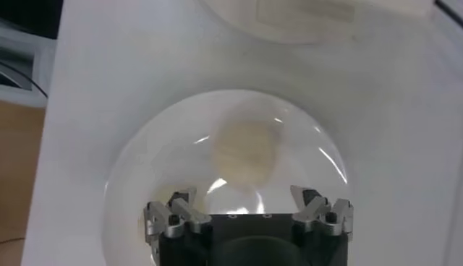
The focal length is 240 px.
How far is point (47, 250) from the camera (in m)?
0.28
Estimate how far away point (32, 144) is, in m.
0.95
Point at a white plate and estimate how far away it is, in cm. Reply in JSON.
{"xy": [163, 163], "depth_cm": 29.2}
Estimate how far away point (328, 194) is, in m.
0.33
